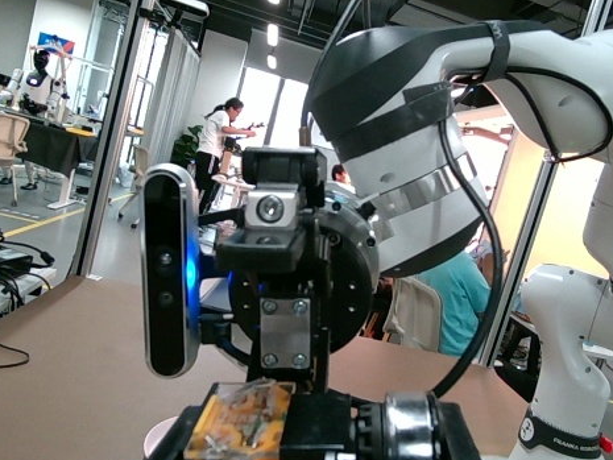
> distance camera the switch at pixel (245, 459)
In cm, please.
Somewhere near 12.3 cm.
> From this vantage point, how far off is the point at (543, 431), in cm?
Close to 80.4 cm.
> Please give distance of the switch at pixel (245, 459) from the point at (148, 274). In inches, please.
Approximately 4.1 in.
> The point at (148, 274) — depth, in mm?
The depth is 207 mm.
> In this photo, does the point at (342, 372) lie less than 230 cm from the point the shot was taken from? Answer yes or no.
yes
